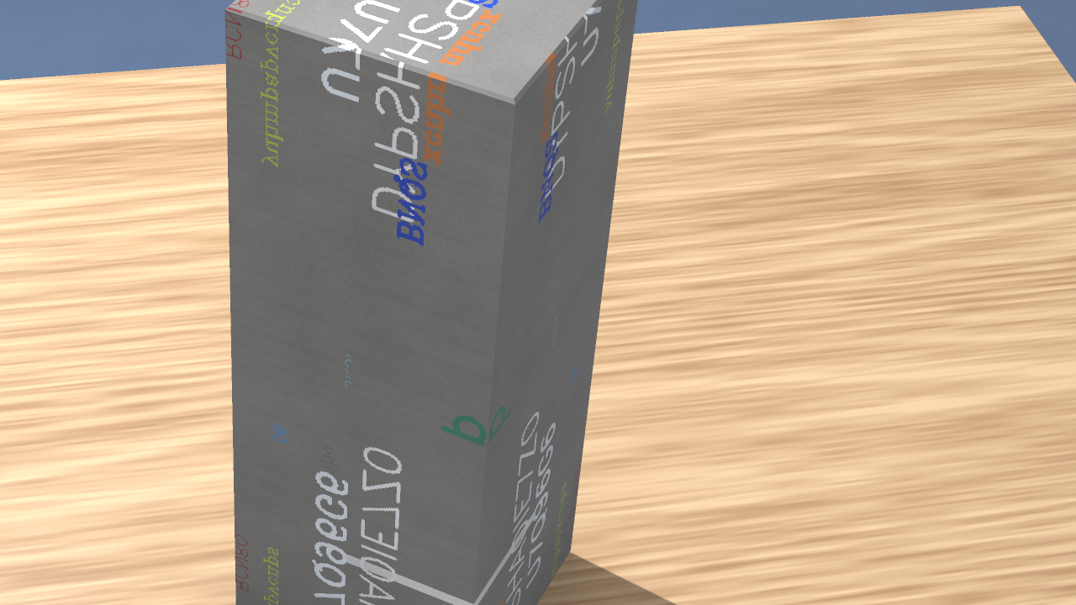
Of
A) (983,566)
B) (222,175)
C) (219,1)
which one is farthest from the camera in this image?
(219,1)

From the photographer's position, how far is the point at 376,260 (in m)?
0.519

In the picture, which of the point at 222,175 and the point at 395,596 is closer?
the point at 395,596

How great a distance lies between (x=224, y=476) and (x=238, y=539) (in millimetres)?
72

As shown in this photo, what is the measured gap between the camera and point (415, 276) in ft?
1.695

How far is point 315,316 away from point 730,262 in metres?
0.259

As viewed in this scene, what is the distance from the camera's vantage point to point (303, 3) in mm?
496

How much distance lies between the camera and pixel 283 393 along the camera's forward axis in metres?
0.560

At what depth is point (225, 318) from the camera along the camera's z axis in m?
0.726

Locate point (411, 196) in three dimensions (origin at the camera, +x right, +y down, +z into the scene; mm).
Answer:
(-28, -24, 502)

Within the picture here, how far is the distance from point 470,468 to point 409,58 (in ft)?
0.372

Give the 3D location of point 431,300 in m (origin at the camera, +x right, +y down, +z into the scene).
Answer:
(-0.025, 0.000, 0.519)

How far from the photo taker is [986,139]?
2.739ft

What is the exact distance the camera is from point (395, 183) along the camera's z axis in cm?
50.2

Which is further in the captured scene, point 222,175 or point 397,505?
point 222,175

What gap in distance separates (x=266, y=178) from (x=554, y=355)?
0.095m

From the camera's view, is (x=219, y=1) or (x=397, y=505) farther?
(x=219, y=1)

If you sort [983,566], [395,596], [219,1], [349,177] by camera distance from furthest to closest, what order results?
[219,1] → [983,566] → [395,596] → [349,177]

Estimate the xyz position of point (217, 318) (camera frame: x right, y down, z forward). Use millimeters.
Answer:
(-104, 5, 726)

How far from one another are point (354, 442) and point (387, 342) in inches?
1.48

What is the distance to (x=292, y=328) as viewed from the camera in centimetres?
54.4

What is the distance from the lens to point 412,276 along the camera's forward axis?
0.517m

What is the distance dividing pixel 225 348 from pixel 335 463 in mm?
158
